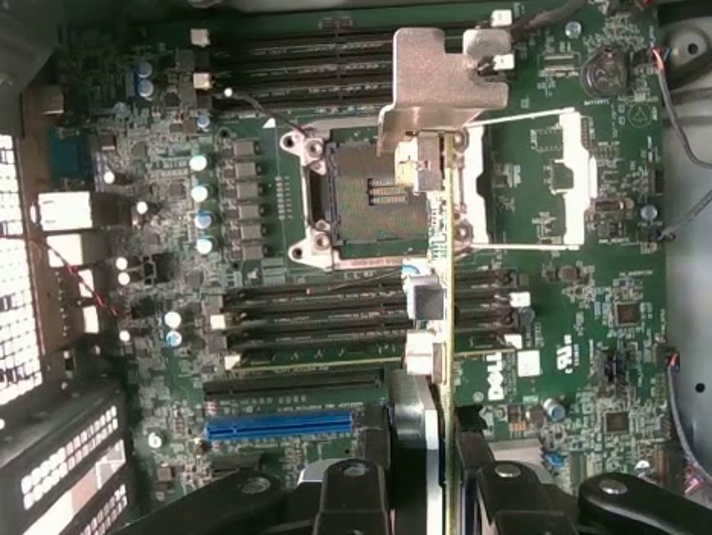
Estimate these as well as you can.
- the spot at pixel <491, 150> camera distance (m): 0.30
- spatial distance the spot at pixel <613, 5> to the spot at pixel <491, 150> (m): 0.09
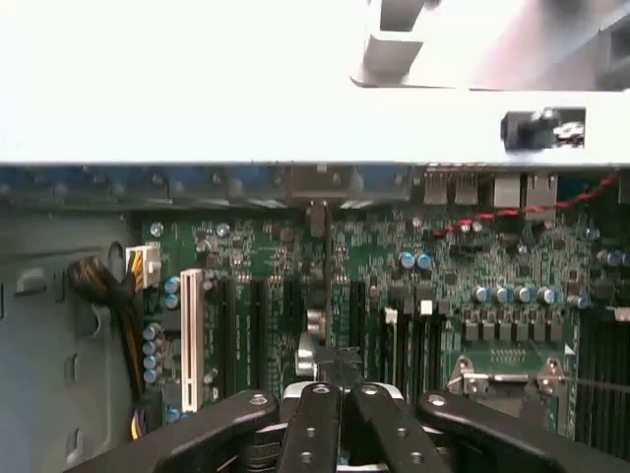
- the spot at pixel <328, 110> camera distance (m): 0.09
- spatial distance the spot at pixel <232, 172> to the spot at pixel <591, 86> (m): 0.25
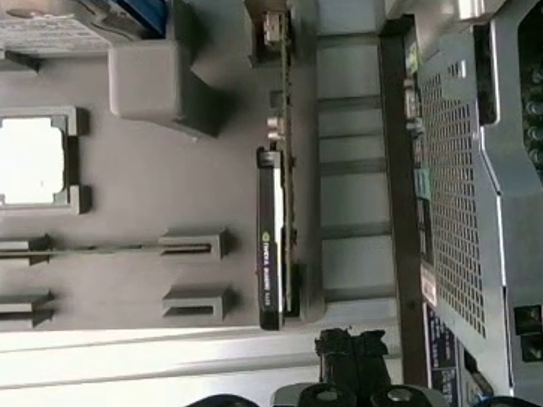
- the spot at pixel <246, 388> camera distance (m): 0.38
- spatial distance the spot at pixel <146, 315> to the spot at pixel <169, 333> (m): 0.02
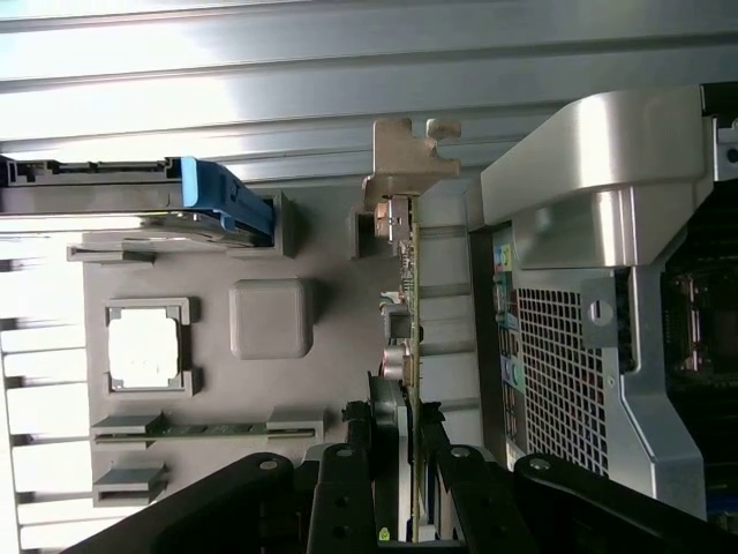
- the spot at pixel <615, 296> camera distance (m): 0.16
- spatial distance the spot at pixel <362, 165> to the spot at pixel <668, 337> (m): 0.23
